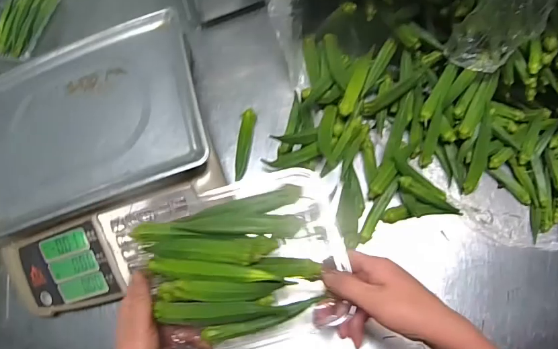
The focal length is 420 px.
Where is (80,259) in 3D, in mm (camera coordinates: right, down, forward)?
(-259, 107, 484)

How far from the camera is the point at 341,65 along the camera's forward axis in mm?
554

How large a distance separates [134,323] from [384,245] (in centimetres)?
33.1

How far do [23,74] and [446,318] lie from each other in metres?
0.602

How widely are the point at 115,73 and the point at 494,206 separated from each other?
0.554 m

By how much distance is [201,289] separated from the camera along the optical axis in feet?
1.171

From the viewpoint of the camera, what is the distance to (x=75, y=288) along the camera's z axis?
48.6 cm

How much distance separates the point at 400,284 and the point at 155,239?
22.7 cm

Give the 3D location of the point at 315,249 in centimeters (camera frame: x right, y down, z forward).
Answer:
(3.3, 6.9, 37.8)

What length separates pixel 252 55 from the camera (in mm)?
643

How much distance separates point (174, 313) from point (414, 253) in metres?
0.328

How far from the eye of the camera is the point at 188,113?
477mm

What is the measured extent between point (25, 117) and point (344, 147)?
0.444 metres

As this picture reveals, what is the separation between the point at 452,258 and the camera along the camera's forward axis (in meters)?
0.515

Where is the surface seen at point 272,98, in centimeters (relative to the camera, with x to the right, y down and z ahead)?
(-1.0, -11.3, 61.3)

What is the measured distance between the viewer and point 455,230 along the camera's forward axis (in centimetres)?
52.5

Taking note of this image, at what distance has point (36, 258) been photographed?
0.466 metres

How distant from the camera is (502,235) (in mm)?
518
